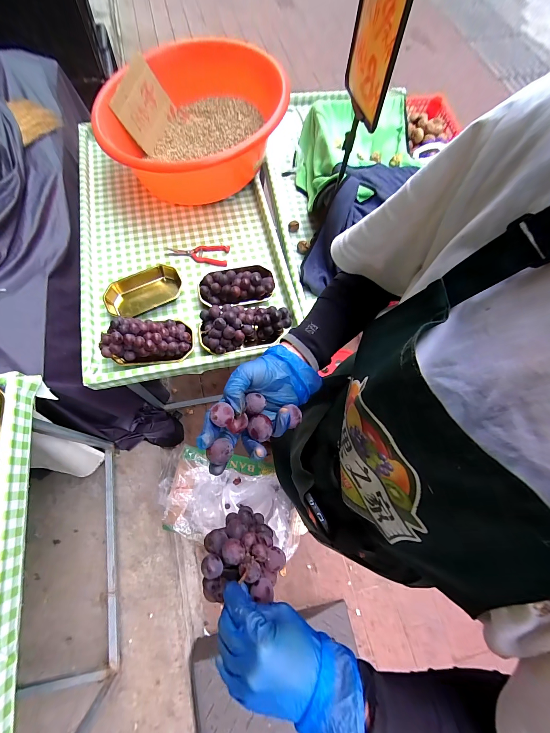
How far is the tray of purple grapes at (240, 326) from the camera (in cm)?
75.8
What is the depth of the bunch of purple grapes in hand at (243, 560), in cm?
35.2
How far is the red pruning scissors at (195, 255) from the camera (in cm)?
90.0
